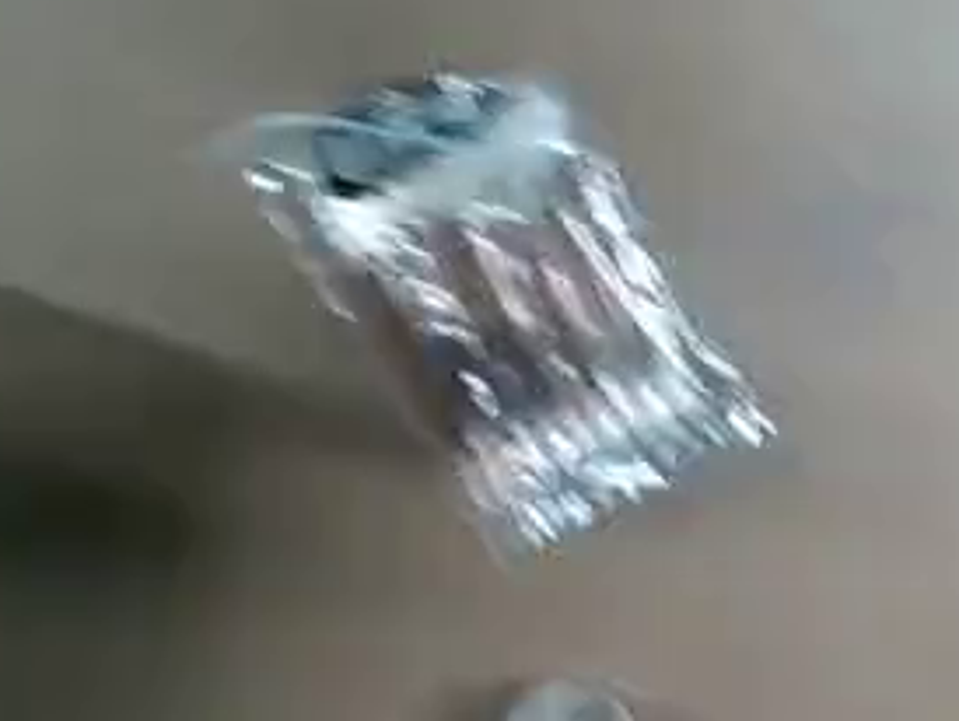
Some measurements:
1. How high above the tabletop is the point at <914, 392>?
About 0.0 centimetres
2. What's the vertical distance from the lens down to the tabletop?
About 31.4 centimetres
